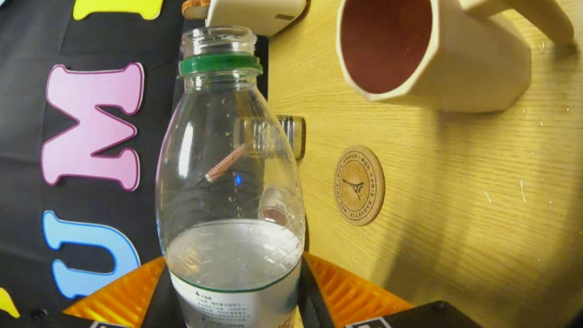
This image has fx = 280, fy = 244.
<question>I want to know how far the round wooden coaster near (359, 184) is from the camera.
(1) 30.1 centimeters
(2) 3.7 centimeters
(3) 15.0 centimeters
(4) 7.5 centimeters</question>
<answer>(1)</answer>
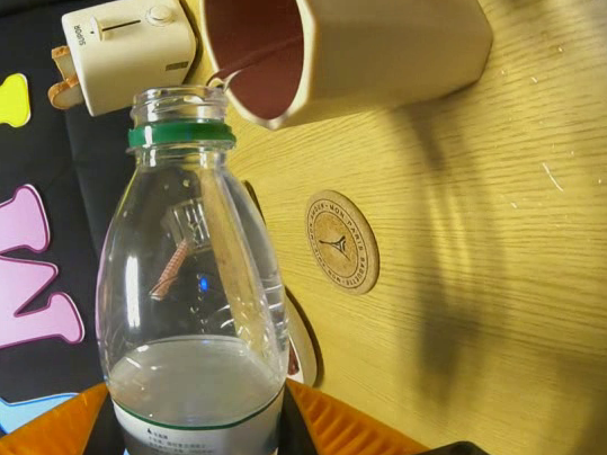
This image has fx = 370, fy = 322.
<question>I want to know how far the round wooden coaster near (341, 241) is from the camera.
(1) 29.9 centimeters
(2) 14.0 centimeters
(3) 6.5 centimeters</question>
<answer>(1)</answer>
